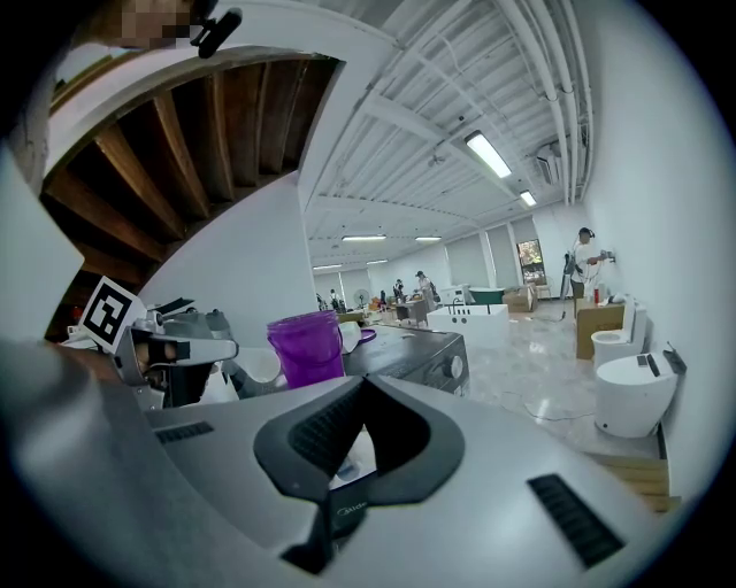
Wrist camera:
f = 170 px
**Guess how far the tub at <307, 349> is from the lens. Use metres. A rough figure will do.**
0.3 m

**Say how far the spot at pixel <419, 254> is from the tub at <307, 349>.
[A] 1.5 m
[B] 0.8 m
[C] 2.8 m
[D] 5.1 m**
D

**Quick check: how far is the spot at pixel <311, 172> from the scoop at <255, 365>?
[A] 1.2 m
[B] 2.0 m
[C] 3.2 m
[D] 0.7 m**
B

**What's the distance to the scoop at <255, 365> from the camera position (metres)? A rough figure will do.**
0.2 m

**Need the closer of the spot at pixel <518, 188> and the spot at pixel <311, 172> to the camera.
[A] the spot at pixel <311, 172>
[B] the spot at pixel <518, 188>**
A

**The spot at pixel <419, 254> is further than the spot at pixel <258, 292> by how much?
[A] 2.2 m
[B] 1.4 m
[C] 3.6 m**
C

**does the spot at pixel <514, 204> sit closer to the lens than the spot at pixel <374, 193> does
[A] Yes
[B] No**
B

